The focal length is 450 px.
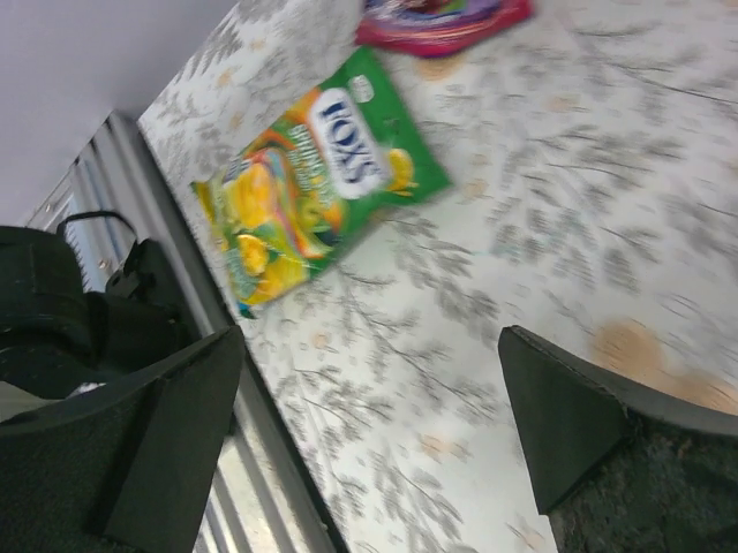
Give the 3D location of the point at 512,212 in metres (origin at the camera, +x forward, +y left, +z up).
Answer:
(0.254, -0.078, 0.039)

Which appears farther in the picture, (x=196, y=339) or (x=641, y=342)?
(x=196, y=339)

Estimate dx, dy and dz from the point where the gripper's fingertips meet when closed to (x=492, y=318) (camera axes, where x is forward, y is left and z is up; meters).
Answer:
(0.094, -0.065, -0.001)

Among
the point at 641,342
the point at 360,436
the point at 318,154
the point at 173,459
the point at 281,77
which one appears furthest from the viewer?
the point at 281,77

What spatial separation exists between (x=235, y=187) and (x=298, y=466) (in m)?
0.192

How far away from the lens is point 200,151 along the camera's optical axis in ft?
1.335

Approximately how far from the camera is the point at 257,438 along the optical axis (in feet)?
0.971

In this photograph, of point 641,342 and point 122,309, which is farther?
point 122,309

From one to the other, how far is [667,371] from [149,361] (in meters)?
0.311

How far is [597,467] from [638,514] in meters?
0.013

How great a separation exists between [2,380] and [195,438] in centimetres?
20.8

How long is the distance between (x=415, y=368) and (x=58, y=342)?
0.202m

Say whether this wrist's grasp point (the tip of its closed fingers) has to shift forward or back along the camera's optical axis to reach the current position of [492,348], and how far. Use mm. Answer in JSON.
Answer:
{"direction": "forward", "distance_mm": 90}

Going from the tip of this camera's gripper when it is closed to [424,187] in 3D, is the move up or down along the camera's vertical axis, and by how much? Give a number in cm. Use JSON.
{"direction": "up", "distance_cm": 7.5}

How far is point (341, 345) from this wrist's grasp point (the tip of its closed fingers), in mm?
138

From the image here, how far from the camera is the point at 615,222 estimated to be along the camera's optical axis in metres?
0.227

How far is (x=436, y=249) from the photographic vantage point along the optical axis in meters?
0.270

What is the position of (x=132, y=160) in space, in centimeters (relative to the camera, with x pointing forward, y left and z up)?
(45.6, 24.5, 12.3)

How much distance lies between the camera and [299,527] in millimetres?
265

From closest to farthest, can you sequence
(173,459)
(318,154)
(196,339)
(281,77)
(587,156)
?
(173,459), (587,156), (318,154), (196,339), (281,77)

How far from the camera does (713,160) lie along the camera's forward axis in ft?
0.699

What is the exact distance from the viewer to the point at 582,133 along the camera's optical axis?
0.246m

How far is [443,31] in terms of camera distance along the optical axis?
0.288m

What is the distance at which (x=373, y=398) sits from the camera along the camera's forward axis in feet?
0.869

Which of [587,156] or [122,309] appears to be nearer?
[587,156]

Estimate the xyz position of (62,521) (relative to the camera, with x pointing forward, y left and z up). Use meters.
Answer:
(0.066, 0.046, -0.036)

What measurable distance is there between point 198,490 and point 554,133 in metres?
0.245
